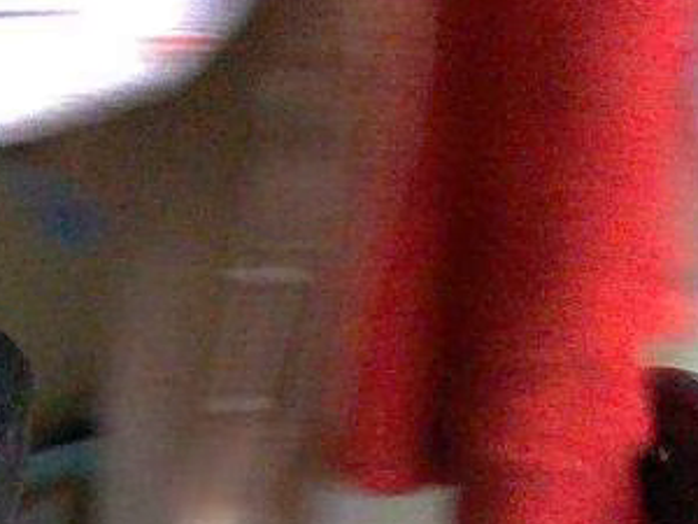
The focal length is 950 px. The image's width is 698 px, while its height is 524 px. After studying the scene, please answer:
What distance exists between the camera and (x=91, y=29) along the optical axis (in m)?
0.078

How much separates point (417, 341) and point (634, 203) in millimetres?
24

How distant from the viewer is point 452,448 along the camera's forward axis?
9.1 cm

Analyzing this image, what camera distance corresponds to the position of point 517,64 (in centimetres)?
8.1

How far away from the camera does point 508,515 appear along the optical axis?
0.289ft

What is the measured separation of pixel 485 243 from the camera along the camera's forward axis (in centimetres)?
8.4

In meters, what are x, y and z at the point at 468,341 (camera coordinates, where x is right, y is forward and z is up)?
(0.011, 0.087, -0.007)

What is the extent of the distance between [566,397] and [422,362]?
0.048 ft

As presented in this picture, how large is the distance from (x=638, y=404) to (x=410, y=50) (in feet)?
0.125

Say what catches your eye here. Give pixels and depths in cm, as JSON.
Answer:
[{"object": "red cloth garment", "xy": [547, 192], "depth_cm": 8.1}]

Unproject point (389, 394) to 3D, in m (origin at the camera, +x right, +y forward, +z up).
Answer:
(0.004, 0.093, -0.013)

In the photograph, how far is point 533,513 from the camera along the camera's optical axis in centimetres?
8.7

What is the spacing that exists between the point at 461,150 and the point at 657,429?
1.32 inches

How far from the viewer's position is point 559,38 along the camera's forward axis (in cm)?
7.9

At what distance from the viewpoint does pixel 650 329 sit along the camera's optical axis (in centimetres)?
8.4
